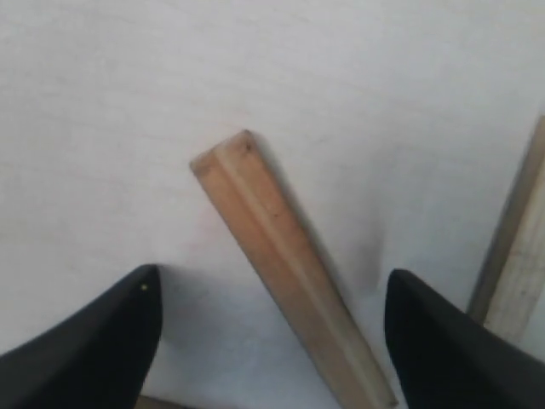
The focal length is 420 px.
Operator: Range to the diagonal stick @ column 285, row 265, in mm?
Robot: 123 mm
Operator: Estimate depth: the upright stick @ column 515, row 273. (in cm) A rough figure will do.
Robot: 15 cm
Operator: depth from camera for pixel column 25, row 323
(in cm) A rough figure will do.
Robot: 12 cm
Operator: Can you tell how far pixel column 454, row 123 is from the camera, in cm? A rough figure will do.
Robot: 13 cm
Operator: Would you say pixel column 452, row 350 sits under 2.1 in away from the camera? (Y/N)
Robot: N
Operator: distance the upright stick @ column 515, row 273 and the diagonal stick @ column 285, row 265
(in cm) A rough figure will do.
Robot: 8 cm
